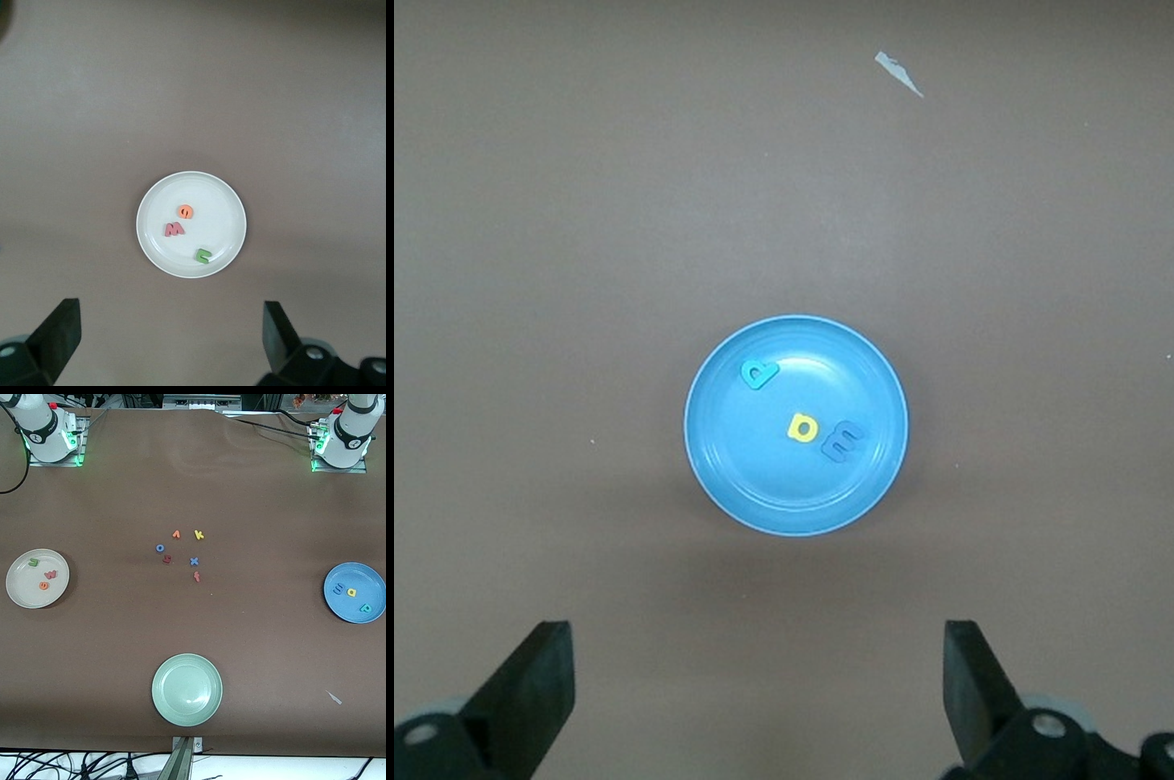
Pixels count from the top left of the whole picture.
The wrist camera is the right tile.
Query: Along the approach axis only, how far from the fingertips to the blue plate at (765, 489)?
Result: 40.9 centimeters.
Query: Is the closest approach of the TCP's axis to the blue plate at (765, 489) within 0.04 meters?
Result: No.
